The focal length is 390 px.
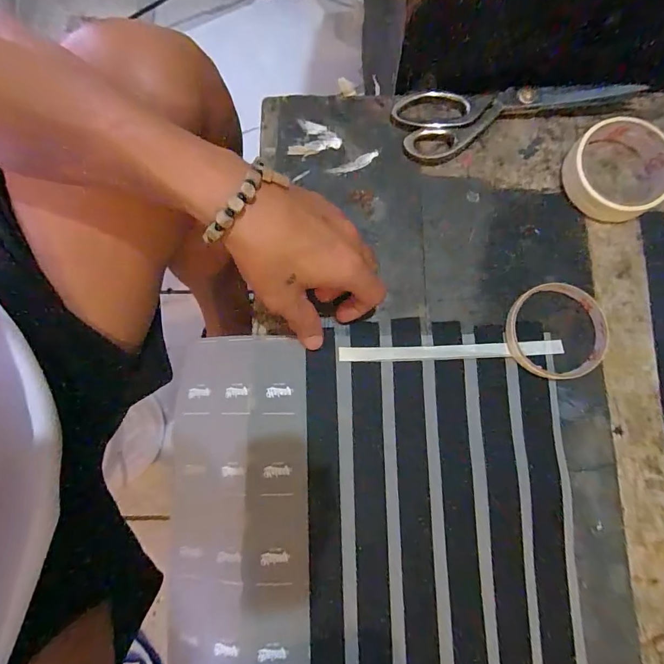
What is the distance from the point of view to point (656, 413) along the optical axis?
32.4 cm

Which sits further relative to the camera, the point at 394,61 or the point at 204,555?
the point at 394,61

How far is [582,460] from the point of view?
1.032 ft

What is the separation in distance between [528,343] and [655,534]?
0.587 feet

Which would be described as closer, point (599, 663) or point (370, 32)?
point (599, 663)

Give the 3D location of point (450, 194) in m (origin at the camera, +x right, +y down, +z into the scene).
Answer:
(0.113, -0.131, 0.360)

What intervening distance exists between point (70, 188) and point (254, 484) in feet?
0.887

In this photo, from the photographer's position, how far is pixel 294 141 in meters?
0.367

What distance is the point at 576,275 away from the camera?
0.343 meters

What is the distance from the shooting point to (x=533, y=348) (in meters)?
0.332

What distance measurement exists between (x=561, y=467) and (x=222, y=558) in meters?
0.282

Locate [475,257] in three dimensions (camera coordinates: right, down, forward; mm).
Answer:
(134, -70, 353)

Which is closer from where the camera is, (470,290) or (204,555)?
(204,555)

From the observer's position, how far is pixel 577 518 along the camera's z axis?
1.019ft

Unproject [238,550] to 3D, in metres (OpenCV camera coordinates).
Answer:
(-0.071, 0.167, 0.300)

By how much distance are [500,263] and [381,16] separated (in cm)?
29.4

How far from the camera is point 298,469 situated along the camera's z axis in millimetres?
311

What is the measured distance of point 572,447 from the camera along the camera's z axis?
317 millimetres

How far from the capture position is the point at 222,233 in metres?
0.226

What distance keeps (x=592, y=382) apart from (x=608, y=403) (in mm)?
23

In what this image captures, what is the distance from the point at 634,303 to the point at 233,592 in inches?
16.31
